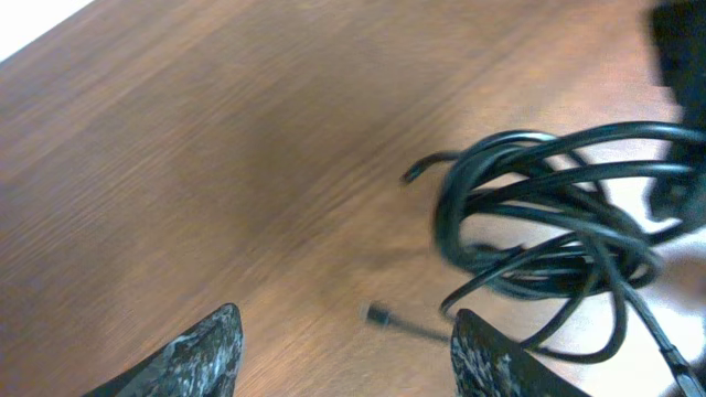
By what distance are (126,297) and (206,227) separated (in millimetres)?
102

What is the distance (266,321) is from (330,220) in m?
0.115

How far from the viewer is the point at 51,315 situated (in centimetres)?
35.1

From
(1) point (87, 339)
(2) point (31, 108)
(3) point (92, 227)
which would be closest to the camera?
(1) point (87, 339)

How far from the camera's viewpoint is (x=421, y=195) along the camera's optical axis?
366mm

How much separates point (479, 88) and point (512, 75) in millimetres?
41

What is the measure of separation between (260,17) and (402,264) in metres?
0.337

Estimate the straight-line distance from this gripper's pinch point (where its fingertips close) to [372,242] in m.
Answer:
0.262

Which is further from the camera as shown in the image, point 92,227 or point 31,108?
point 31,108

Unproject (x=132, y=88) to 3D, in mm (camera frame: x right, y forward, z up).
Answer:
(-258, 415, 129)

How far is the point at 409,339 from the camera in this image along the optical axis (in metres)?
0.332

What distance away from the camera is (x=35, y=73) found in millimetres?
426

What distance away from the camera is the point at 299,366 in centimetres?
33.0

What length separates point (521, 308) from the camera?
334mm

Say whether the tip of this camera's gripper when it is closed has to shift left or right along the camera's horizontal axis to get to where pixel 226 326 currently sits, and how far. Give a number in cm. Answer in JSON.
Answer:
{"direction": "left", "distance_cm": 2.8}

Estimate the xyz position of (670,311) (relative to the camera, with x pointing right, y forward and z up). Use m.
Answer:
(0.292, 0.328, -0.104)

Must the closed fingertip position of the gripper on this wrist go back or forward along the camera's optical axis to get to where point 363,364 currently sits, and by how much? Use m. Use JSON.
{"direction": "forward", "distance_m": 0.233}

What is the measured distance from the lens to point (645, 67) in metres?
0.392

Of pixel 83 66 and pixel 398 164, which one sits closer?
pixel 398 164

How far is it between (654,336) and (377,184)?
0.948 ft

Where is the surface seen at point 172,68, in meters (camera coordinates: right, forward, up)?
(-0.214, 0.419, 0.154)

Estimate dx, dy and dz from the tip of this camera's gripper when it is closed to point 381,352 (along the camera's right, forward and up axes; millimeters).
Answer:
(26, 235, -108)

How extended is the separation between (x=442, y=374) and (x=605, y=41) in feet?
1.323

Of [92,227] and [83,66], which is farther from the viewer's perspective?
[83,66]

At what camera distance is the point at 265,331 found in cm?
33.9

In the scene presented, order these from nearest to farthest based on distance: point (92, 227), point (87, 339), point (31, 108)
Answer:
point (87, 339) → point (92, 227) → point (31, 108)

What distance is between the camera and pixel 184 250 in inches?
14.27
